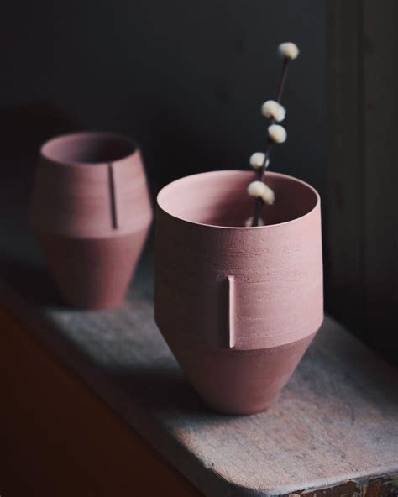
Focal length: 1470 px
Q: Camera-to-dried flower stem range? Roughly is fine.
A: Its depth is about 909 millimeters.
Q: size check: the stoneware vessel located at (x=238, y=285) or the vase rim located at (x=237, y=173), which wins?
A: That would be the stoneware vessel.
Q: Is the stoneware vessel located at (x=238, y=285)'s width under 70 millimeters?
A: Nope
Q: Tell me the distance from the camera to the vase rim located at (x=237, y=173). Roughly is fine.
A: I'd say 954 millimeters.
